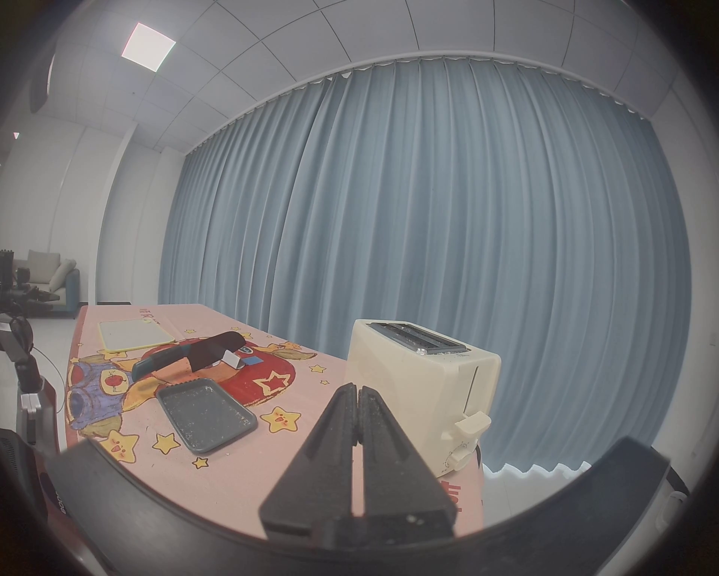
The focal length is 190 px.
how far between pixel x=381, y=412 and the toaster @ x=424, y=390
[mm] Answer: 124
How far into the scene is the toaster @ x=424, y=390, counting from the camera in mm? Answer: 171
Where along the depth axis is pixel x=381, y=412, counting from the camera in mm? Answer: 71
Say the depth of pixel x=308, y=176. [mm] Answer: 1208
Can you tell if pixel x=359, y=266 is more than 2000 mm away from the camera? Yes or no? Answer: No.
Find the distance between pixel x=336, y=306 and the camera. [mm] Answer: 1103
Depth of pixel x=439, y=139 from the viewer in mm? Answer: 914
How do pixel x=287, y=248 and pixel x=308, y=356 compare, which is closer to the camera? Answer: pixel x=308, y=356
